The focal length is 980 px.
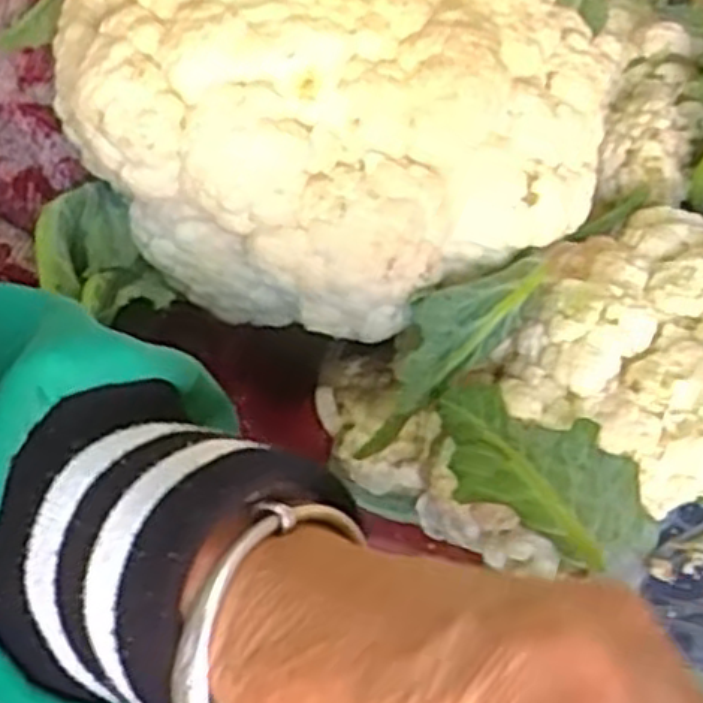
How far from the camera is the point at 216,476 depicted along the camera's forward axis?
21.3cm

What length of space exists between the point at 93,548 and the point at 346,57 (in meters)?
0.17

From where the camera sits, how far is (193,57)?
1.009 feet

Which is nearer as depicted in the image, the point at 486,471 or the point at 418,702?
the point at 418,702

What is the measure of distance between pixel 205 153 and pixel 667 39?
9.26 inches

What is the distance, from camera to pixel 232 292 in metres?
0.34

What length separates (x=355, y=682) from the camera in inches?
6.68

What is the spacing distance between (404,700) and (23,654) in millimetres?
108

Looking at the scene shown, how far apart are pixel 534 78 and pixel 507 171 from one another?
3.5 centimetres

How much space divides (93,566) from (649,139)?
302 mm

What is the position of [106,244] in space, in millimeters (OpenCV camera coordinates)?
(-86, -37, 365)

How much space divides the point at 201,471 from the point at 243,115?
5.29 inches

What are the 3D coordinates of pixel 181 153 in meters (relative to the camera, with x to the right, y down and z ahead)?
(-0.052, -0.061, 0.319)

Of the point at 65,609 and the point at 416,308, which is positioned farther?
the point at 416,308

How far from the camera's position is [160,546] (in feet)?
0.65

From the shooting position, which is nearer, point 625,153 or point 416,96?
point 416,96

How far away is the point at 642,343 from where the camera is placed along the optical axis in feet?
1.10

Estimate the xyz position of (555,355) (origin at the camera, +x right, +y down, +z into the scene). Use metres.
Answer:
(0.069, 0.001, 0.328)

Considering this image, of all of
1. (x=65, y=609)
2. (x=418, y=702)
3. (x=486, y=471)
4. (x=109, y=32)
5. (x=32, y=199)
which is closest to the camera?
(x=418, y=702)

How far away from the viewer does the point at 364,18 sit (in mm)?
313

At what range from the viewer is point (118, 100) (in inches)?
12.33

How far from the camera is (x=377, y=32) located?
31.3 cm

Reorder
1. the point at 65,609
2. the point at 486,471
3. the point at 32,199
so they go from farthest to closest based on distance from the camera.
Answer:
1. the point at 32,199
2. the point at 486,471
3. the point at 65,609
